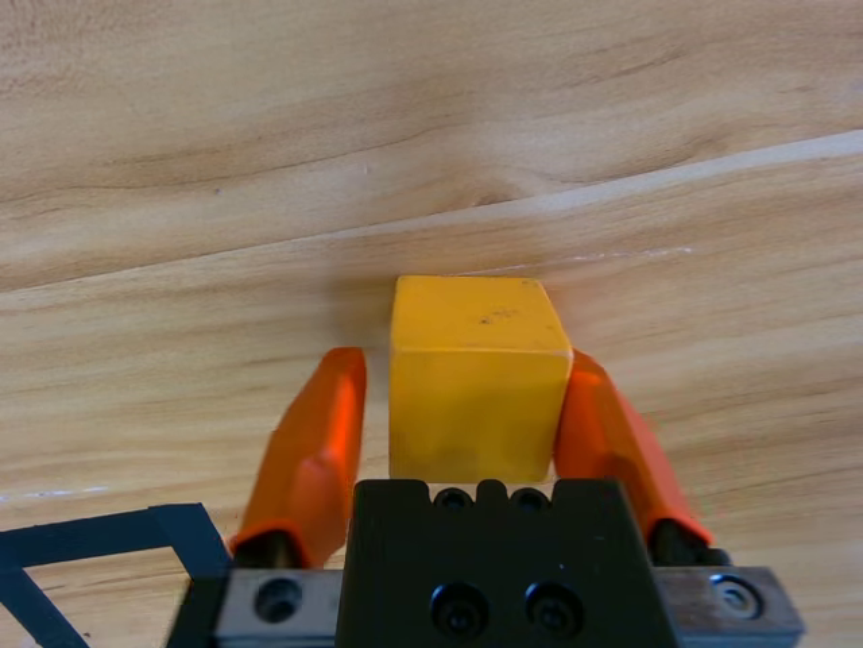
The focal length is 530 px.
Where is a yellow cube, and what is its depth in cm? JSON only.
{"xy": [480, 351], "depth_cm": 11.3}
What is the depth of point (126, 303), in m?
0.149
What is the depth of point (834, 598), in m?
0.218
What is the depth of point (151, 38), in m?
0.117
